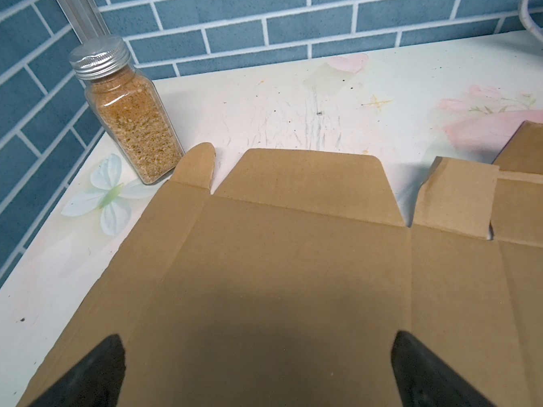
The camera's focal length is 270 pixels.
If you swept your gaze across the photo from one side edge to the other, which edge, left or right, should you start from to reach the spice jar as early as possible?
Left.
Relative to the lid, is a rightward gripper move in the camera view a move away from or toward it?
Away from.
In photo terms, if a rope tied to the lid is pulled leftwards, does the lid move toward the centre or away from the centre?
Away from the centre.
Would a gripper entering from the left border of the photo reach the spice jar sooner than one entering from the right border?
Yes.
